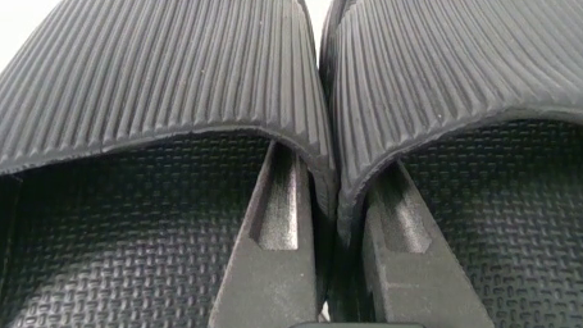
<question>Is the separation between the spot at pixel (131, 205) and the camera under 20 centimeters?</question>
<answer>yes</answer>
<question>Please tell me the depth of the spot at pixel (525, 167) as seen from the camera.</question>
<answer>11.3 centimeters</answer>
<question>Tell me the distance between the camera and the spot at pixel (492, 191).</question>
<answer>11.2 centimeters</answer>
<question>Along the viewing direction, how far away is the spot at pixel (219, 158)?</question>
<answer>11.5 centimeters</answer>
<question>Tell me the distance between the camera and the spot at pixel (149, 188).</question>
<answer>11.0 centimeters</answer>
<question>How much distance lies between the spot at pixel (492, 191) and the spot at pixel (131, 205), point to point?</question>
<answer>9.5 centimeters</answer>
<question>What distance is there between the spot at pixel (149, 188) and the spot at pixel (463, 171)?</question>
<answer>8.4 centimeters</answer>
